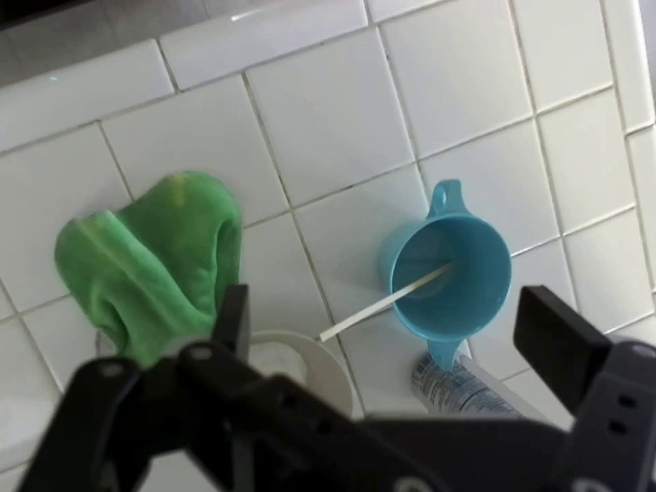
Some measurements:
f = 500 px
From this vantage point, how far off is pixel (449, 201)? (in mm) It's 367 mm away.
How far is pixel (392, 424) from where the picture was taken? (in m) Roughly 0.095 m from the viewpoint.
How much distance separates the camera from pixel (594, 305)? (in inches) It's about 19.2 in away.
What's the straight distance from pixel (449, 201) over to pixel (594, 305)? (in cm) Roughly 22.0 cm.
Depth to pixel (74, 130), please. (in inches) 13.8 in.
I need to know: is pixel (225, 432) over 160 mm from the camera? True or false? false
